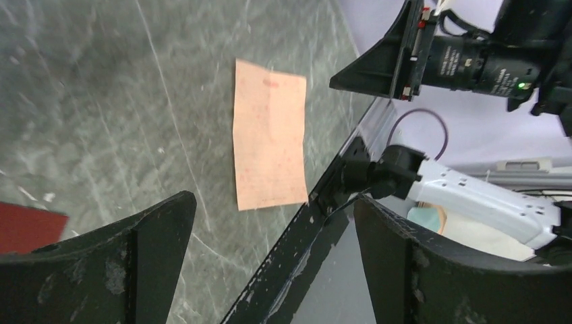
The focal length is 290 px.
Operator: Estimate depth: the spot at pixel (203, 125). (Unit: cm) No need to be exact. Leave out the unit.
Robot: 38
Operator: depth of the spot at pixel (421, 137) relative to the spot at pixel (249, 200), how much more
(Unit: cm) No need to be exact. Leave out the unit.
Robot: 36
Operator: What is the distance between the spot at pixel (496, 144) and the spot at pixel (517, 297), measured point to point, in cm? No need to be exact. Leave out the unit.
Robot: 79
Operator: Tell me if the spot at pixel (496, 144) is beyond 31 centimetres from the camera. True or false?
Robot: true
